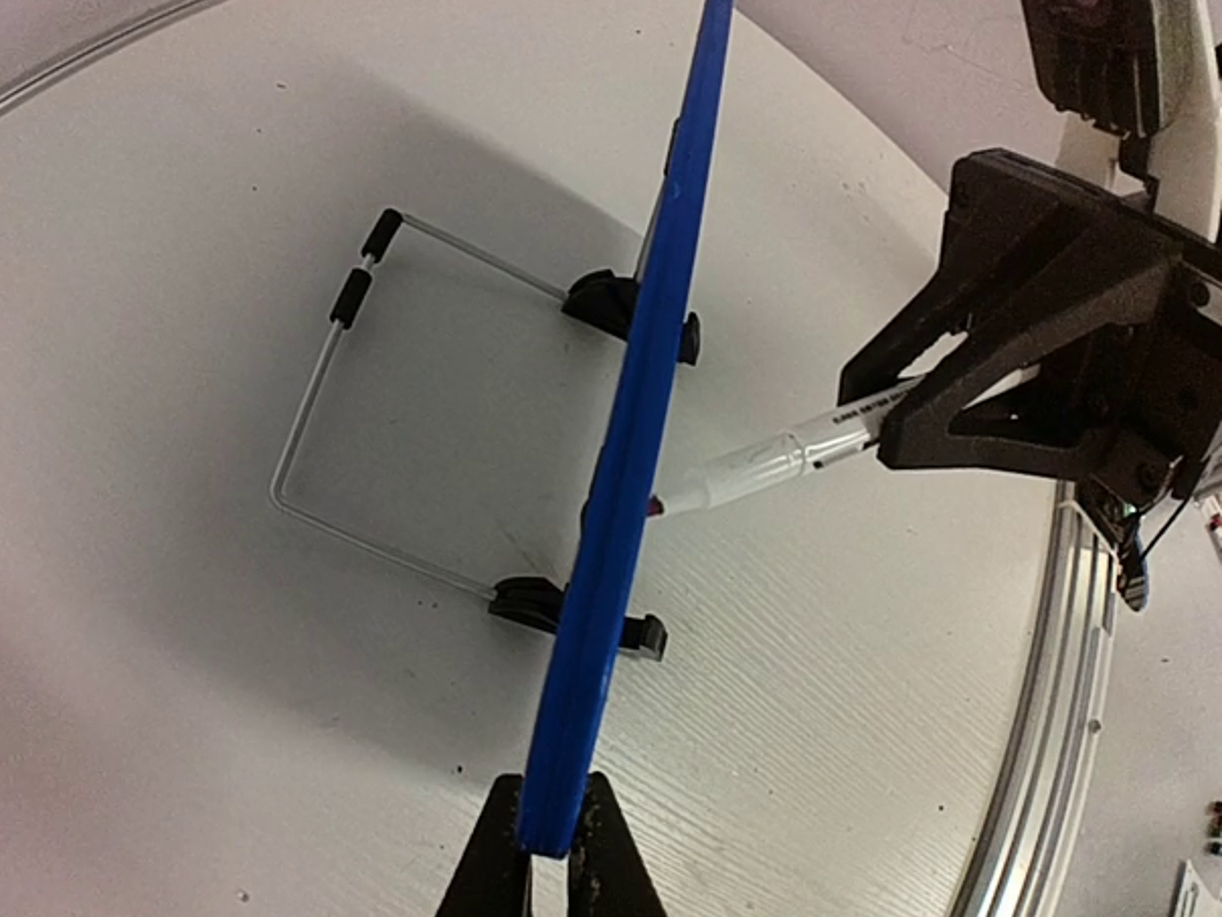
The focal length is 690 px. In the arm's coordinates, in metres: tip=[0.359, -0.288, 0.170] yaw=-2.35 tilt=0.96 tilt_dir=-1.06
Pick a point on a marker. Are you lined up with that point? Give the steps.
Marker: pixel (846, 430)
Going straight down, the gripper lands at: (398, 773)
Gap right in the picture ≈ 0.058 m
Gap up in the picture ≈ 0.065 m
Picture right, in the arm's axes = (cos(yaw), sin(yaw)) = (cos(-2.35), sin(-2.35)) = (-0.703, -0.711)
Picture up, in the arm's axes = (-sin(yaw), cos(yaw)) = (0.711, -0.703)
Move = gap right × picture right + gap up × picture up = 0.058 × (-0.703, -0.711) + 0.065 × (0.711, -0.703) = (0.005, -0.087) m
Goal = tip + move = (0.359, -0.288) + (0.005, -0.087) = (0.364, -0.375) m
Distance to move = √(0.005² + (-0.087)²) = 0.087 m
Lined up (within 0.02 m)? 0.087 ≥ 0.02, so no
